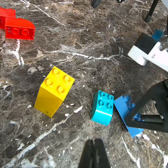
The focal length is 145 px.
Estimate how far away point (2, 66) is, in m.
0.237
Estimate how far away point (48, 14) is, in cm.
33.6
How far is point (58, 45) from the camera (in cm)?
30.4
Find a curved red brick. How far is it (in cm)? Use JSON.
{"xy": [19, 28], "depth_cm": 25.9}
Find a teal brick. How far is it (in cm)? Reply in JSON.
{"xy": [102, 105], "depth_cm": 25.0}
